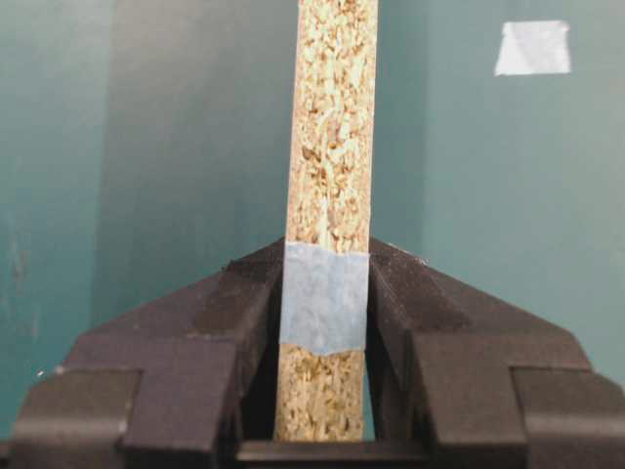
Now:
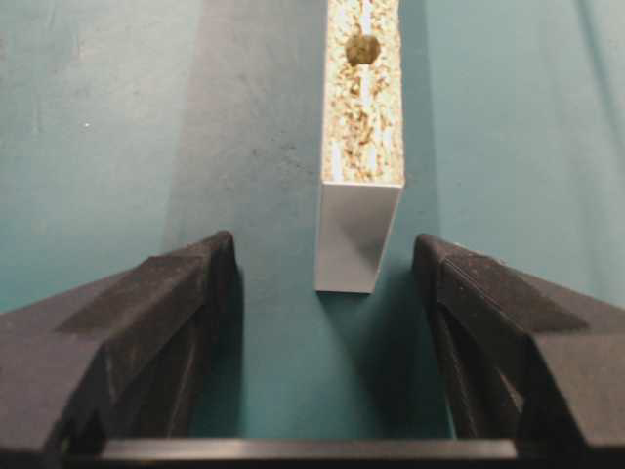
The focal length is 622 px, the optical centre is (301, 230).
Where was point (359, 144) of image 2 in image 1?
moved
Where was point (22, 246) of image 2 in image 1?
out of view
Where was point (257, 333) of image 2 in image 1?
out of view
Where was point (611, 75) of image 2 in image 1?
out of view
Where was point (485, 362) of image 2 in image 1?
on the gripper
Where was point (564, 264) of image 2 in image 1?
out of view
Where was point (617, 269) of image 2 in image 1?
out of view
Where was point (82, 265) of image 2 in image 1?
out of view
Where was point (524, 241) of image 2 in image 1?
out of view
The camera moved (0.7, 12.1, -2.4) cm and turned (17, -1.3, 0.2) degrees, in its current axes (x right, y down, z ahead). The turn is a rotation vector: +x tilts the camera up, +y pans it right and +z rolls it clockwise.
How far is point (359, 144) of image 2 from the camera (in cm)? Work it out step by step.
Match in image 1: it moved, so can't triangulate
Estimated depth ≈ 11.4 cm
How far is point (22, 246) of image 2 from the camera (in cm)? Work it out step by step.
Match in image 1: out of view, so can't triangulate
Estimated depth ≈ 16.2 cm
